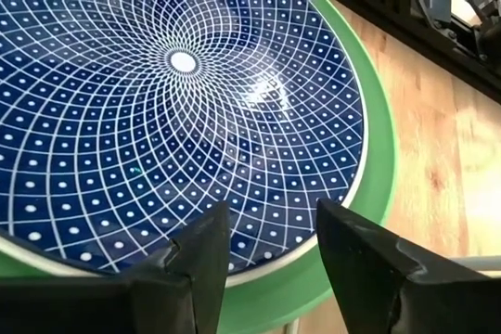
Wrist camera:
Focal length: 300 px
In this photo, the way the green plate at pixel (x=268, y=305) must go, left or right, to reach the dark blue patterned plate at pixel (x=145, y=109) is left.
Vertical direction of the dark blue patterned plate at pixel (x=145, y=109) from the green plate at pixel (x=268, y=305) in the frame: up
